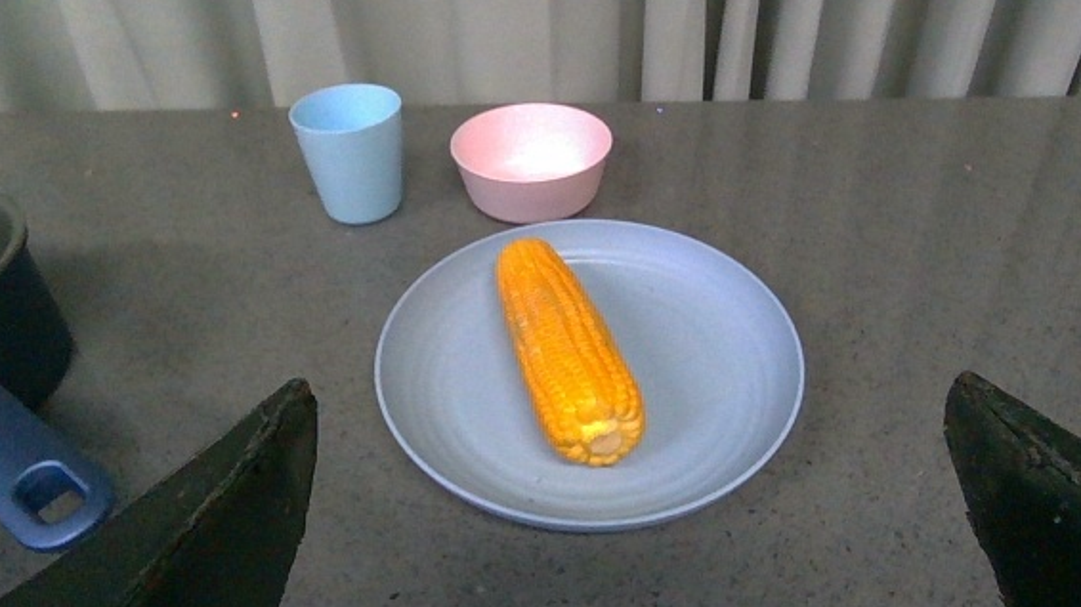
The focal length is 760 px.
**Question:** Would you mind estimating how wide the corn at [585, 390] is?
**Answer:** About 4.8 centimeters

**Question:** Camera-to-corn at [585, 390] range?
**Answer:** About 35.0 centimeters

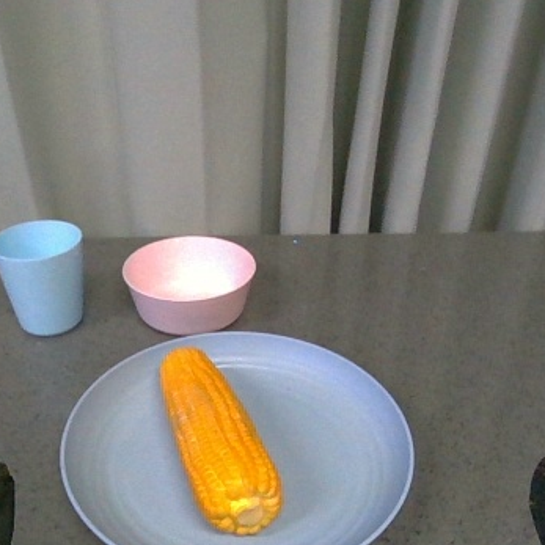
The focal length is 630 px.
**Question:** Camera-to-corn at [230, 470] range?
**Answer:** About 35.2 centimeters

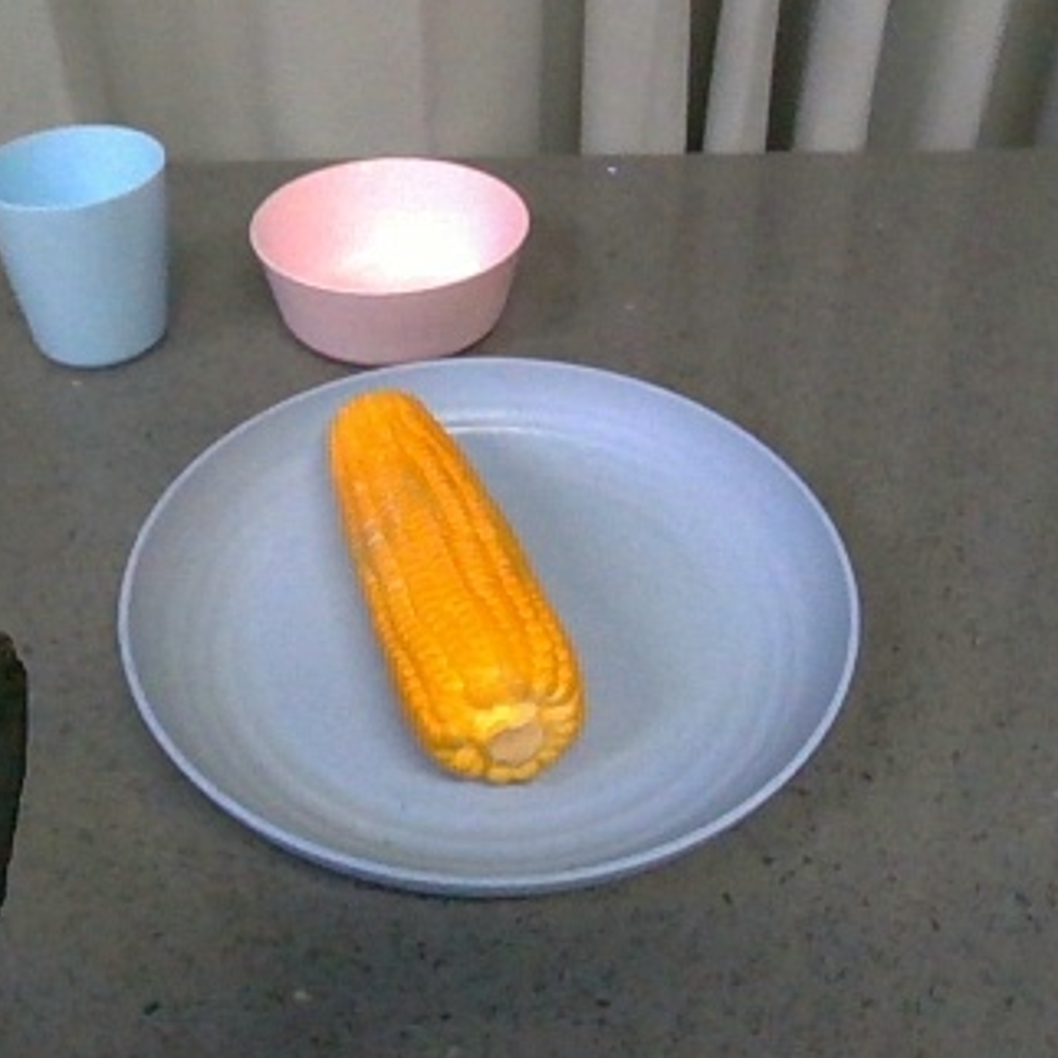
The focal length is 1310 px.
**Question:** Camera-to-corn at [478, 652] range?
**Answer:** About 35.0 centimeters

